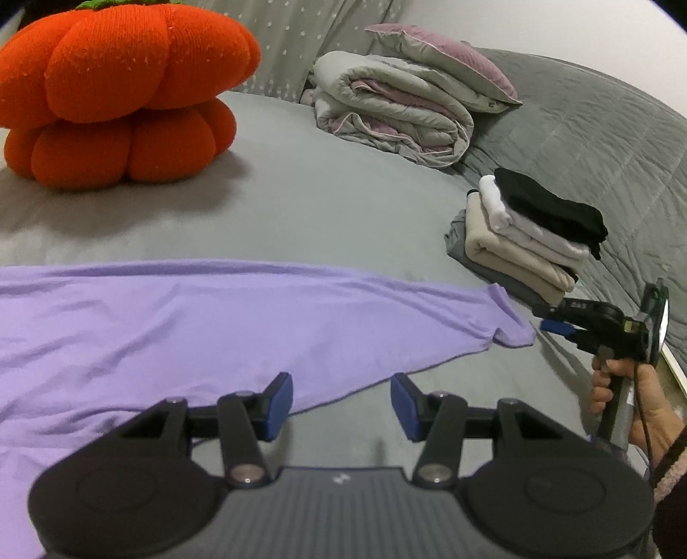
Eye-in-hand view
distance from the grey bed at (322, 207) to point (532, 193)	0.313 m.
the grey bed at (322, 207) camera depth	0.435 m.
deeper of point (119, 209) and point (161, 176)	Point (161, 176).
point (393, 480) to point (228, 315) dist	0.198 m.
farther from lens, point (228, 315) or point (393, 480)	Point (228, 315).
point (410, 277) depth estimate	0.375 m.
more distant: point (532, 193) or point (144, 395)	Point (532, 193).
